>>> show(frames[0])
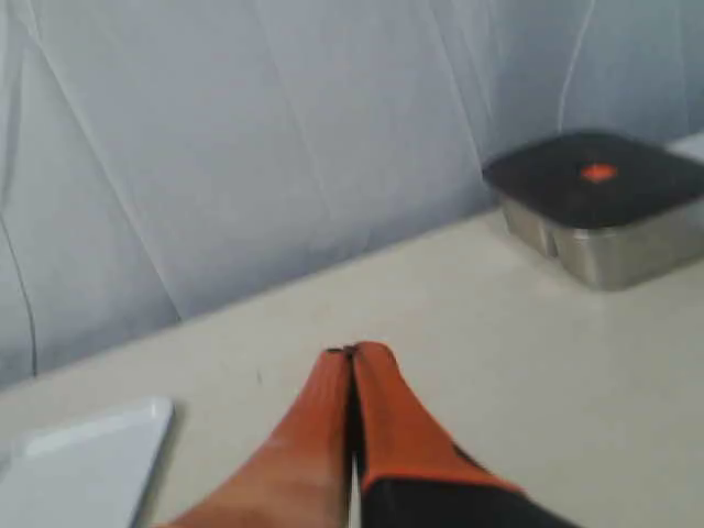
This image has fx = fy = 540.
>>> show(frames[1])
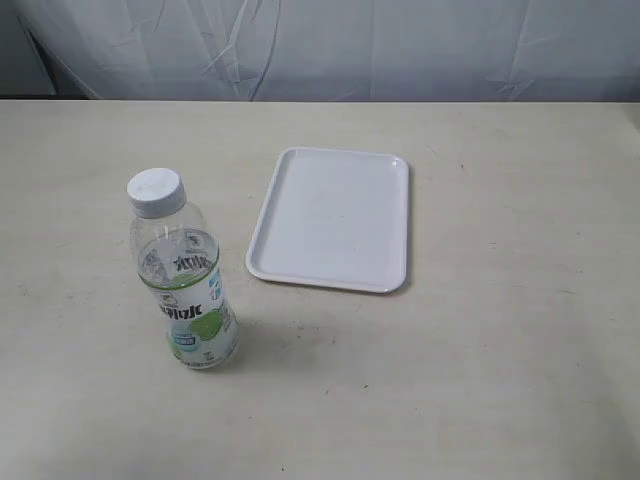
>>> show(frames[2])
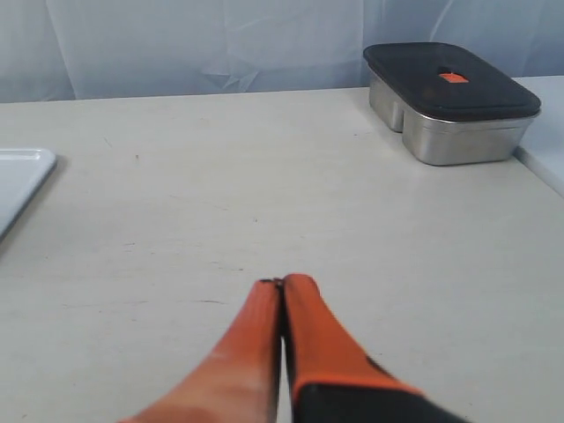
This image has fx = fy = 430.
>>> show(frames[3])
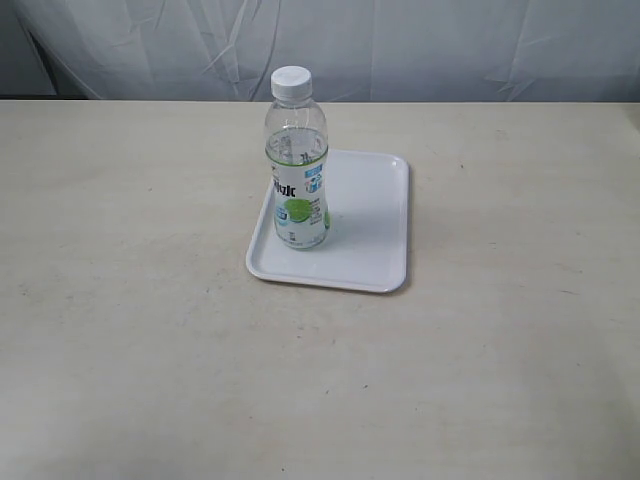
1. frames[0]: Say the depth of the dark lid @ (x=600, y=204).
approx. 49.3 cm
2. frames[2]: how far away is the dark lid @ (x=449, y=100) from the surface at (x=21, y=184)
approx. 46.7 cm
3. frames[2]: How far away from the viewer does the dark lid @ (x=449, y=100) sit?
approx. 48.3 cm
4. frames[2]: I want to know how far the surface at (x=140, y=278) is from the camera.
approx. 35.6 cm
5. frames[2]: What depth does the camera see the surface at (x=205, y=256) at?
approx. 37.9 cm
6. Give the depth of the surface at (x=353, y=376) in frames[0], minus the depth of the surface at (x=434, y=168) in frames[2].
-40.2 cm
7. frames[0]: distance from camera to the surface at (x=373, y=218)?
approx. 75.4 cm
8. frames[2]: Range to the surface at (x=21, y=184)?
approx. 45.7 cm
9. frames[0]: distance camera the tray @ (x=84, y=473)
approx. 49.6 cm
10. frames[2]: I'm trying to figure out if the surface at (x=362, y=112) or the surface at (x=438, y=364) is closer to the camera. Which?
the surface at (x=438, y=364)
